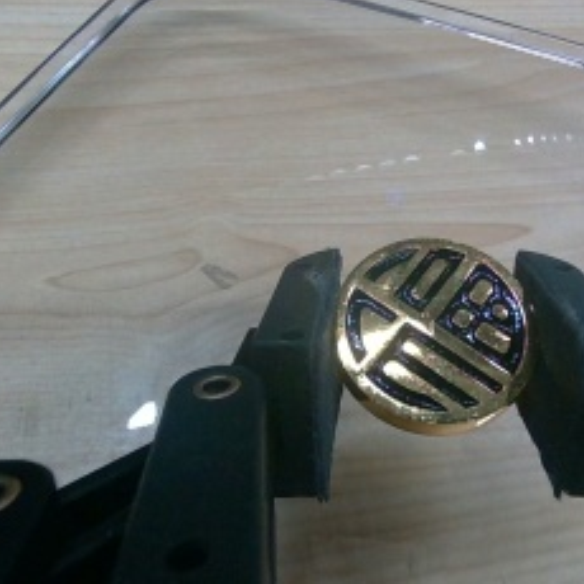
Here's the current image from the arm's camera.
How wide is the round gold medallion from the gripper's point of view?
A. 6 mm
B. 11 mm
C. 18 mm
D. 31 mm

D. 31 mm

